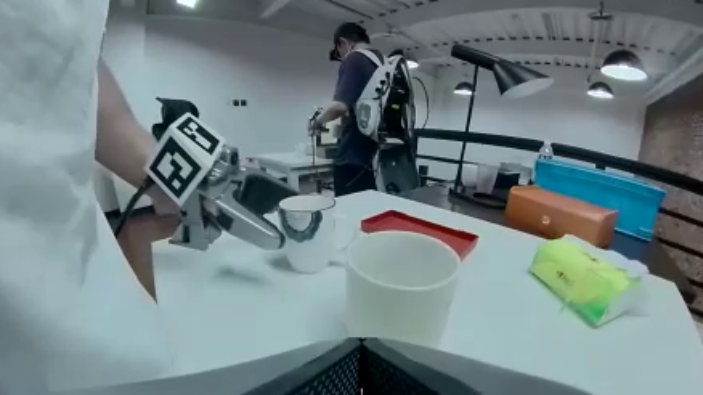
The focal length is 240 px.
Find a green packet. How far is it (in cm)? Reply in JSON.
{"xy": [570, 262], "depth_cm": 25.9}
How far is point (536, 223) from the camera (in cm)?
49.6
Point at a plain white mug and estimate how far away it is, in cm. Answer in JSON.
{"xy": [310, 225], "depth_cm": 29.6}
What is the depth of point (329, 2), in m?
3.171
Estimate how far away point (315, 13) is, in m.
3.512
